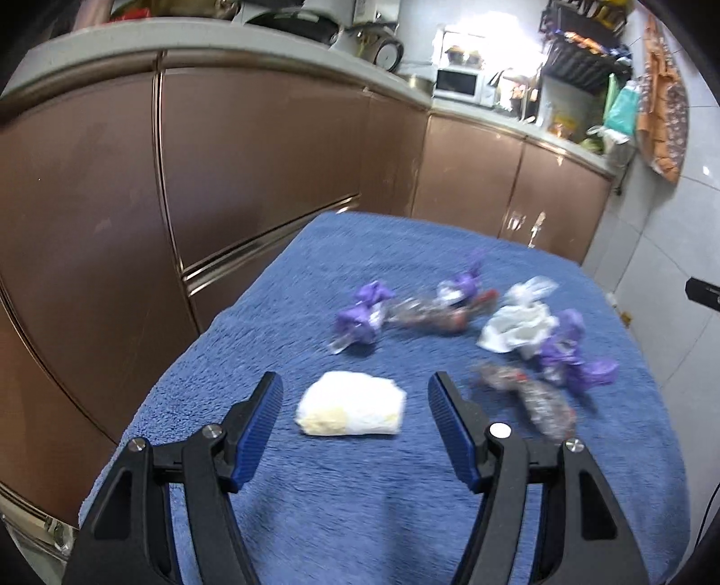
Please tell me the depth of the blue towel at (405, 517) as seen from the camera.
12.9 centimeters
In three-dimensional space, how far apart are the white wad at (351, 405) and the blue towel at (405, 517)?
8.6 centimeters
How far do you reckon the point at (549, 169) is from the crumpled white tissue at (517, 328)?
110.4 centimeters
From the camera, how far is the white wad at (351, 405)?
18.1 centimeters
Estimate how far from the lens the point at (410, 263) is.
37.2 centimeters
